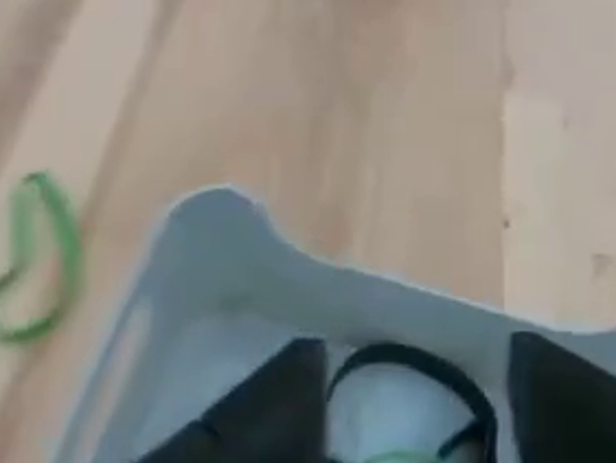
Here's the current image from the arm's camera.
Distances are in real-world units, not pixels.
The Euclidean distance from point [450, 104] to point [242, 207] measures 186mm.
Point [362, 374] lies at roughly 285mm from the camera.
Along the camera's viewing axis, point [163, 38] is 369mm out.
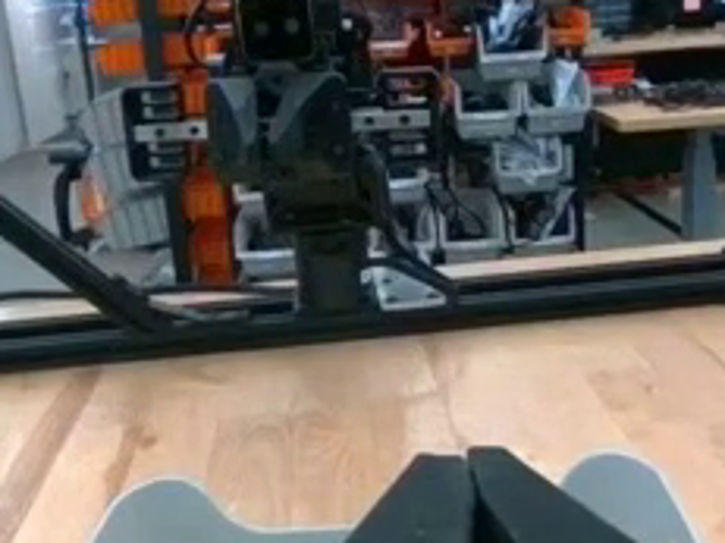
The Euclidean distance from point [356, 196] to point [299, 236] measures 56mm.
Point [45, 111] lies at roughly 5249mm from the camera.
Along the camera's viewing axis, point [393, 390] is 645mm out.
